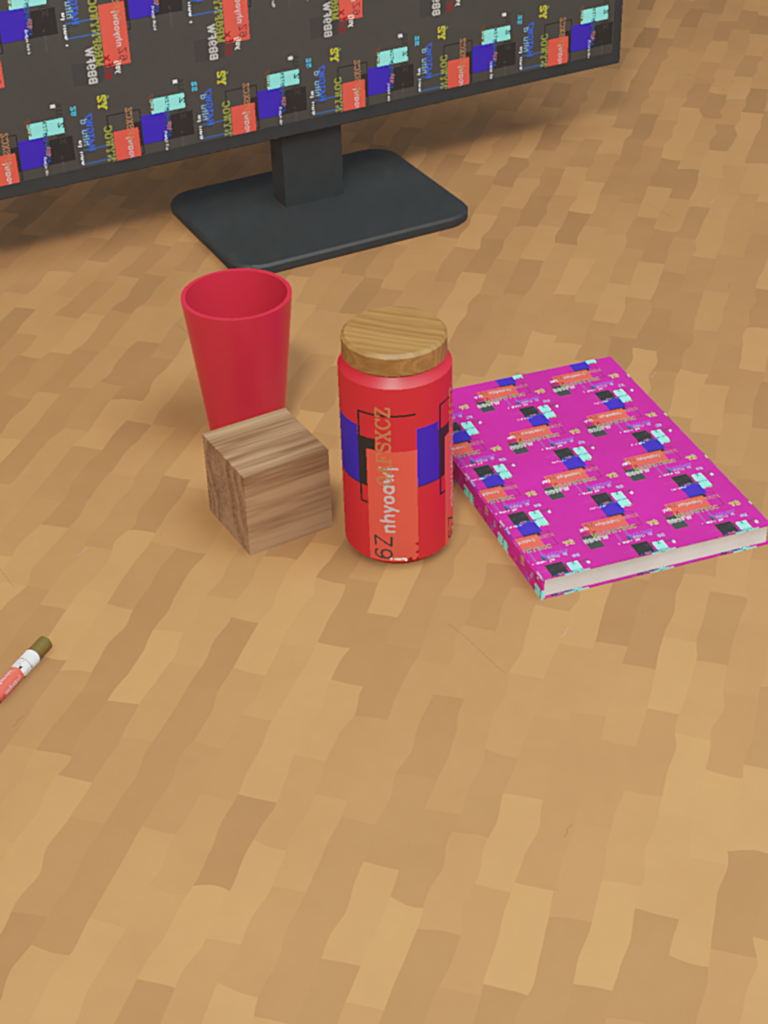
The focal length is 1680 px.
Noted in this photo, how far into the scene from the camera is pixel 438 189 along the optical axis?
1.456 meters

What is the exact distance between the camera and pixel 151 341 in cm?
126.7

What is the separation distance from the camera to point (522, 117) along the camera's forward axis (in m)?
1.612

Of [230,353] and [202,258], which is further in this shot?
[202,258]

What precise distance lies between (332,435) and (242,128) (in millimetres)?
344

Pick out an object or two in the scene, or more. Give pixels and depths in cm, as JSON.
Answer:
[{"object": "monitor", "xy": [277, 89], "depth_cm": 136.2}, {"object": "cup", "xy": [239, 346], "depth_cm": 108.6}]

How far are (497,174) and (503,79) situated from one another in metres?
0.086

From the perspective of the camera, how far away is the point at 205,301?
113.0 centimetres

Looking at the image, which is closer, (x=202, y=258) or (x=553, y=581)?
(x=553, y=581)

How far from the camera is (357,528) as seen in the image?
102.0cm

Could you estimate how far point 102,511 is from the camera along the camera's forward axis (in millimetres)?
1083

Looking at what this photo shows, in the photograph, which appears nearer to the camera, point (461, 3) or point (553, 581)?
point (553, 581)

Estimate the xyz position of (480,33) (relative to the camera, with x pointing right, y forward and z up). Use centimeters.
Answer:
(8.2, 142.5, 40.5)

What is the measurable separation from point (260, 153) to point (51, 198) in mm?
200

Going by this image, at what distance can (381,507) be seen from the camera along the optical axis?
100.0 cm

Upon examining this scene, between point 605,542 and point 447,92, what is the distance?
0.573 meters

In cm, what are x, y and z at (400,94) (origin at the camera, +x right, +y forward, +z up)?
(1.4, 141.8, 35.2)

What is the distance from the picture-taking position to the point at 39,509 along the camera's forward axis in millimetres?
1087
